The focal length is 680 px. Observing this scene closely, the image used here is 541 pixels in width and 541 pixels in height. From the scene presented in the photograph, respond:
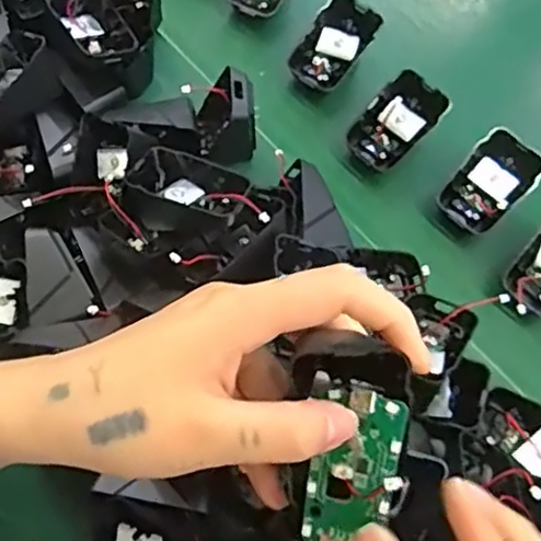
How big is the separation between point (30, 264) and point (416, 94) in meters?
0.29

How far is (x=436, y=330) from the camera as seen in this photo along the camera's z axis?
1.383ft

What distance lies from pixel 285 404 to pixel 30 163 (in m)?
0.26

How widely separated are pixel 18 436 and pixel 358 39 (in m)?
0.38

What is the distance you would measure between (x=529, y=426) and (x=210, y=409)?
262 millimetres

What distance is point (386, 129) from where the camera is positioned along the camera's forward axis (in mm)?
484

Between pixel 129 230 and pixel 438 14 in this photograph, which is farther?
pixel 438 14

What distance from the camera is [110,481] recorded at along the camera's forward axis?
0.36 m

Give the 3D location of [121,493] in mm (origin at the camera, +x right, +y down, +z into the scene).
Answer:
(-80, 117, 363)

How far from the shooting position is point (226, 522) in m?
0.39

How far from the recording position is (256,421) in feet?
0.78

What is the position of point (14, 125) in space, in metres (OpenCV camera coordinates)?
(-0.166, -0.094, 0.424)

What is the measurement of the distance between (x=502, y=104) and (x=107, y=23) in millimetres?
421

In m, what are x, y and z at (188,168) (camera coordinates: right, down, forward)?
(-0.053, -0.066, 0.430)

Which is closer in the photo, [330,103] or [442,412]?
[442,412]

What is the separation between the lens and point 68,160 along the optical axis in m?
0.42

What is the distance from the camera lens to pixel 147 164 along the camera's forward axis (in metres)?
0.41

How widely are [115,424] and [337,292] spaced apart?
8.9 cm

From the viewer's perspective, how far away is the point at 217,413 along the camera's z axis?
23.6cm

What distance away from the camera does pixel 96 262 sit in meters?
0.41
